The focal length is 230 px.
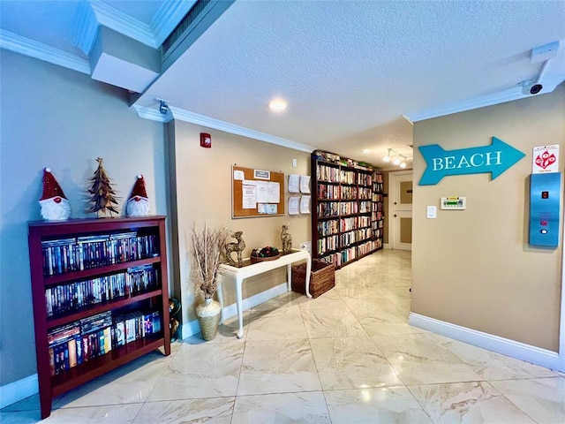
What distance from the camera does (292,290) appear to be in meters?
3.37

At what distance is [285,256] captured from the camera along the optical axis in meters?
2.73

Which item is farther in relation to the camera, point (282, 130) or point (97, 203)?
point (282, 130)

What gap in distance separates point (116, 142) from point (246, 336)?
2.12m

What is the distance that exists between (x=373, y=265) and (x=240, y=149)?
137 inches

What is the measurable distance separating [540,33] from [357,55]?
922mm

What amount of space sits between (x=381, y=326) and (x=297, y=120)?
7.61ft

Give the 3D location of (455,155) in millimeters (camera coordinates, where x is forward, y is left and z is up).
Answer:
(2084, -1577, 518)

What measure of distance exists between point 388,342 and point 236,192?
84.3 inches

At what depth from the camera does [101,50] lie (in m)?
1.31

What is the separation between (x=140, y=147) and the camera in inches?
82.4

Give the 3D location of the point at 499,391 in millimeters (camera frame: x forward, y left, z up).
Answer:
(1530, -1447, -1199)

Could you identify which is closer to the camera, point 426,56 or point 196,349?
point 426,56

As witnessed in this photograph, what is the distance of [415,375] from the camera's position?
66.3 inches

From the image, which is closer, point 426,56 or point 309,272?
point 426,56

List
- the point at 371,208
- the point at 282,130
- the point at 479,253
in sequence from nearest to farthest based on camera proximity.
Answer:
the point at 479,253
the point at 282,130
the point at 371,208

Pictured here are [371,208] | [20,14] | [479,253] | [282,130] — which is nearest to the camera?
[20,14]

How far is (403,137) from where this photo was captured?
10.1 feet

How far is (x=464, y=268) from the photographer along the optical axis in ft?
6.88

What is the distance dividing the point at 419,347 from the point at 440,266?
77 cm

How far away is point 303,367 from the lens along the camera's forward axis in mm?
1786

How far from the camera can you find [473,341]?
2045 mm

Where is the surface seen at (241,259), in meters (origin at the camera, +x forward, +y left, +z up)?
(2.46, 0.44, -0.51)
